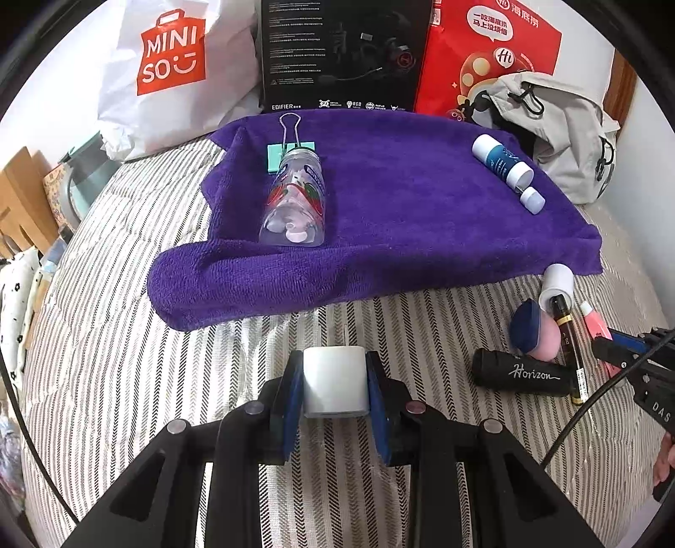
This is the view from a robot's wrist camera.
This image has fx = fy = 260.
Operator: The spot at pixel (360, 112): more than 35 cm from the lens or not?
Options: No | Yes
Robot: No
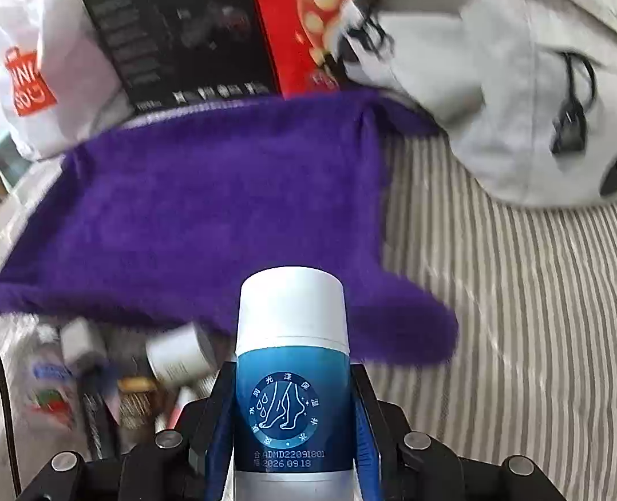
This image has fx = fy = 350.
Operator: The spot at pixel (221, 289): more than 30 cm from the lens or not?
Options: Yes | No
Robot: No
